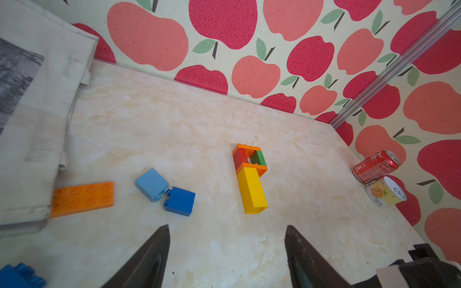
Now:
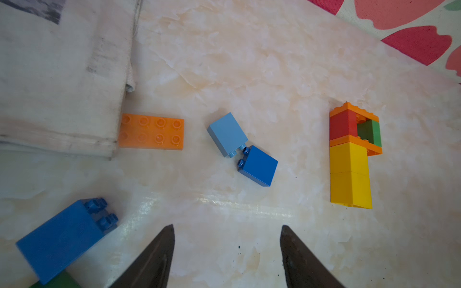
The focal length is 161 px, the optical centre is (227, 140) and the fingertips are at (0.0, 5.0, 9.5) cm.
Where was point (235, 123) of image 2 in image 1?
[157, 175]
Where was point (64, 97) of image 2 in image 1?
[3, 182]
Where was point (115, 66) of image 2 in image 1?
[50, 154]
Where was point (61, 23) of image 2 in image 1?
[4, 133]
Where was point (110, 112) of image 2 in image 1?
[44, 186]
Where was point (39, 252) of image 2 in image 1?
out of view
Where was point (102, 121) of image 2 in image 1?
[36, 194]
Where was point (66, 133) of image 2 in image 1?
[1, 210]
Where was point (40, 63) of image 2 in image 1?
out of view
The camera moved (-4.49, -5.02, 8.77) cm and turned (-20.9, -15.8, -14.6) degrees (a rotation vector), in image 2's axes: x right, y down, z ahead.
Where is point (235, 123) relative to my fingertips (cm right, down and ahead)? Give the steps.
In image 1: (157, 175)
Lens distortion: small
Corrected for the turn = (157, 175) rotated by (20.9, 15.8, 14.6) degrees = (206, 103)
Disparity in x = 206 − 235 = -29 px
Pixels from centre = 206 − 227 = -21 px
Depth = (focal length × move right − pixels from centre × move ahead) ÷ disparity = (161 × (-4.49) − (-21) × 8.77) ÷ (-29) = (-722.89 − (-184.17)) ÷ (-29) = -538.72 ÷ (-29) = 18.6 cm
Right of the camera = (x − centre x) × depth ÷ focal length = (235 − 227) × 18.6 ÷ 161 = 0.9 cm
Down from the camera = (y − centre y) × depth ÷ focal length = (123 − 140) × 18.6 ÷ 161 = -2.0 cm
From the fingertips = (right, down, depth) − fingertips = (0.9, -2.0, 18.6) − (0.0, 5.0, 9.5) = (0.9, -7.0, 9.1) cm
Would closing now pinch that exact spot? no
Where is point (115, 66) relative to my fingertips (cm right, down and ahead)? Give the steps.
In image 1: (50, 154)
Lens distortion: small
Corrected for the turn = (50, 154) rotated by (20.9, 15.8, 14.6) degrees = (126, 63)
Disparity in x = 126 − 115 = 11 px
Pixels from centre = 126 − 227 = -101 px
Depth = (focal length × move right − pixels from centre × move ahead) ÷ disparity = (161 × (-4.49) − (-101) × 8.77) ÷ 11 = (-722.89 − (-885.77)) ÷ 11 = 162.88 ÷ 11 = 14.8 cm
Right of the camera ≈ -10.3 cm
Down from the camera ≈ -6.4 cm
From the fingertips = (right, down, depth) − fingertips = (-10.3, -6.4, 14.8) − (0.0, 5.0, 9.5) = (-10.3, -11.4, 5.3) cm
Would closing now pinch that exact spot? no
